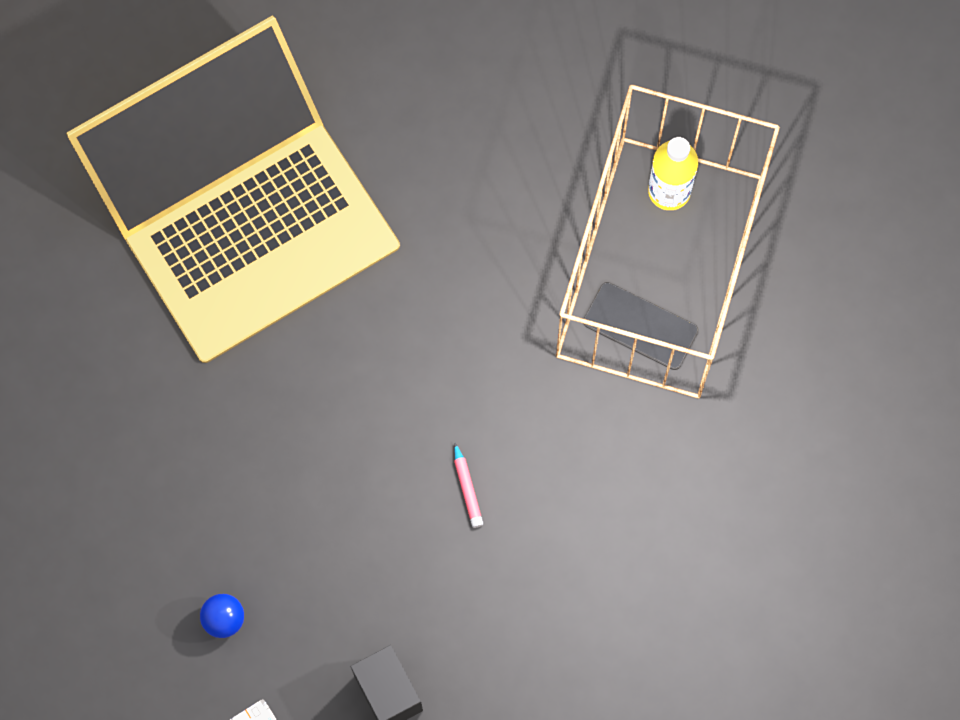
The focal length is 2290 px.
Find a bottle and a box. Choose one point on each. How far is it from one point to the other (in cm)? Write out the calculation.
Bottle: pixel (672, 174), depth ≈ 315.0 cm
Box: pixel (387, 686), depth ≈ 298.7 cm
Offset in the image plane ≈ 78.3 cm
Depth offset = 315.0 - 298.7 = 16.3 cm
Distance = √(offset in the image plane² + depth offset²) = √(78.3² + 16.3²) = 80.0 cm
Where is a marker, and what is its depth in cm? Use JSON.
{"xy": [467, 489], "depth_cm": 314.1}
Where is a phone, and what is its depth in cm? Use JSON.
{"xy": [642, 322], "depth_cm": 321.4}
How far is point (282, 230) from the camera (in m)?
3.250
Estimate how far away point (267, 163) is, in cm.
327.8
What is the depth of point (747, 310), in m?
3.227
